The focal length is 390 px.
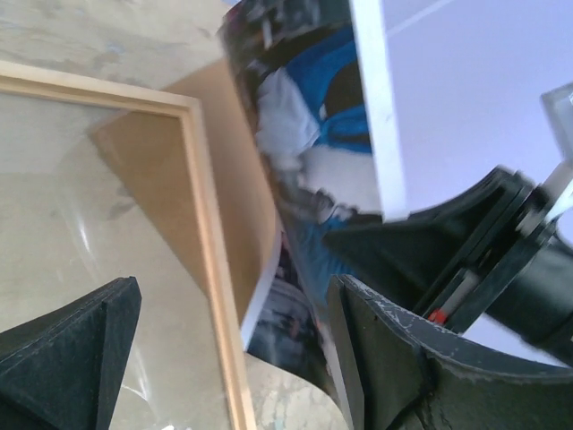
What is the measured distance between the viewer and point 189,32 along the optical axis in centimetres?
51.5

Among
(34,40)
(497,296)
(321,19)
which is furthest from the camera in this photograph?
(34,40)

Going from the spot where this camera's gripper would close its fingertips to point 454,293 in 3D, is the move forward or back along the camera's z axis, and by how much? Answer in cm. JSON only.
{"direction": "forward", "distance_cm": 7.5}

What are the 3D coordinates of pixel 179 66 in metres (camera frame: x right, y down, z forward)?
(-0.139, -0.192, 0.488)

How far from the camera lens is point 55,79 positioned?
34.3cm

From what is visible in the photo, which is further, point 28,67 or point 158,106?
point 158,106

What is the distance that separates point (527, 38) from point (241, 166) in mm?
550

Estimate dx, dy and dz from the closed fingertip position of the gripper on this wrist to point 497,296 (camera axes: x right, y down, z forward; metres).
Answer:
(0.129, 0.016, 0.061)

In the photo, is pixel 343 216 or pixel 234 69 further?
pixel 234 69

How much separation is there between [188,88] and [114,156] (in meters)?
0.15

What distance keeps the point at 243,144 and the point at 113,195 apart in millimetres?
215

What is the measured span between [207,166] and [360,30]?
27.1cm

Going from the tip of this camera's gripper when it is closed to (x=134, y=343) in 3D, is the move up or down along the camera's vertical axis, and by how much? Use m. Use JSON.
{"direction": "down", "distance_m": 0.100}

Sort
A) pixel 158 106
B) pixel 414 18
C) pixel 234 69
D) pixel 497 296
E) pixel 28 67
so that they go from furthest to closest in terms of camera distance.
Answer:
1. pixel 414 18
2. pixel 158 106
3. pixel 28 67
4. pixel 234 69
5. pixel 497 296

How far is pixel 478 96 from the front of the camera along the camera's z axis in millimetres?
737

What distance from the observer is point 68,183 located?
349mm

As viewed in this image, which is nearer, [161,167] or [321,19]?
[321,19]

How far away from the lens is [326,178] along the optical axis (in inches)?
10.77

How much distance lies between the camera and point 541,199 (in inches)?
7.93

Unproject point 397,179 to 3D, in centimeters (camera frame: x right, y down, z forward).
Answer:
(6.9, -2.2, 25.1)

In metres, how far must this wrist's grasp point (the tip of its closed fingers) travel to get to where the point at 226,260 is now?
0.33

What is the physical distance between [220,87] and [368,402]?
498 mm

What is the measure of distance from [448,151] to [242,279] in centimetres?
50.6

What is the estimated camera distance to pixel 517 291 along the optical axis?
0.21 m

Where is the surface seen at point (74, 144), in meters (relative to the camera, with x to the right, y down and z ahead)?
(-0.208, -0.069, 0.361)

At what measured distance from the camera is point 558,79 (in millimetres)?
661

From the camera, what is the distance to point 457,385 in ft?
0.20
